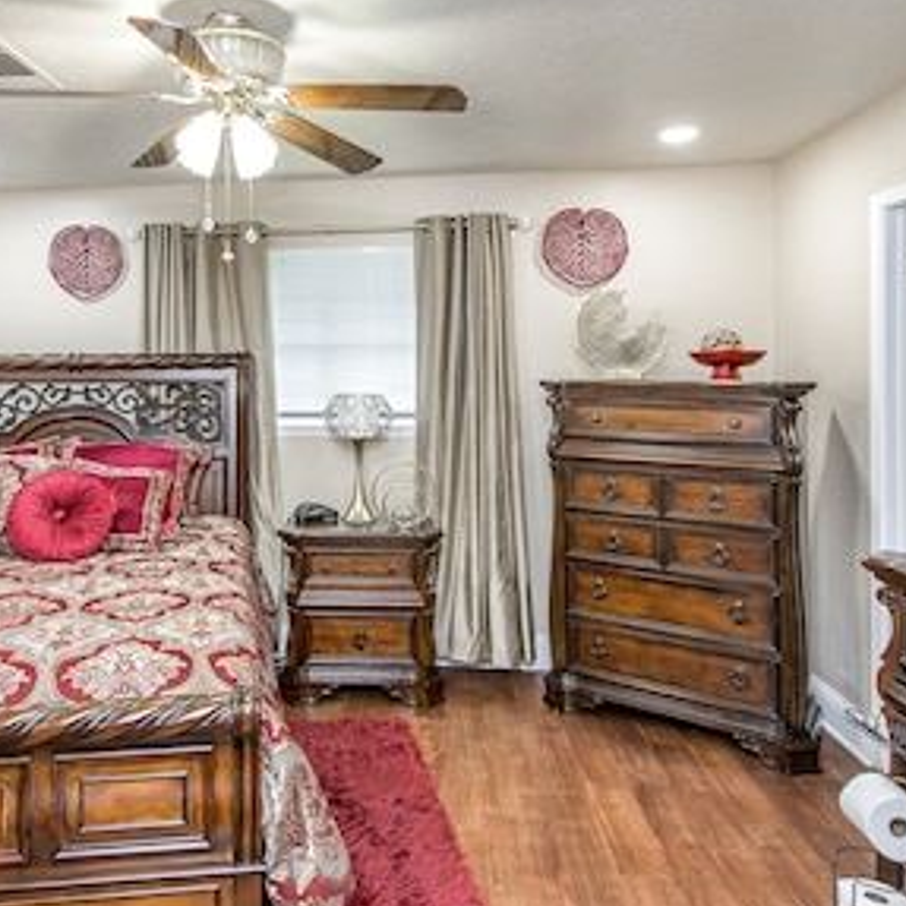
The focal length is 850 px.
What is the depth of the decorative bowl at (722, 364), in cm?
352.4
